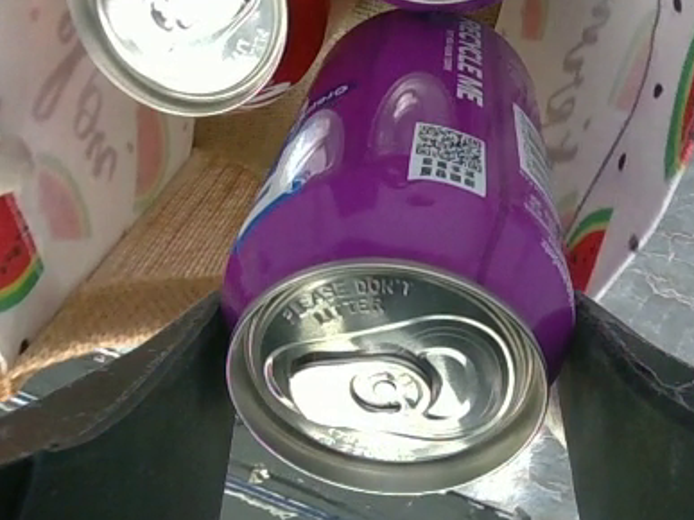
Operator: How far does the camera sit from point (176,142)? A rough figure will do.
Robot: It's about 28 centimeters away.
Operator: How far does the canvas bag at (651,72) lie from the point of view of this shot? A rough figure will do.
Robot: 16 centimeters or so.
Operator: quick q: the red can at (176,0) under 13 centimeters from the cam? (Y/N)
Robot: N
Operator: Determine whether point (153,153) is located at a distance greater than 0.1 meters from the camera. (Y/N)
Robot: Y
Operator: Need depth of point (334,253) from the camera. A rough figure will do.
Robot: Around 11 centimeters.
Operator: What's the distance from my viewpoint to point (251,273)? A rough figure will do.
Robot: Roughly 12 centimeters.
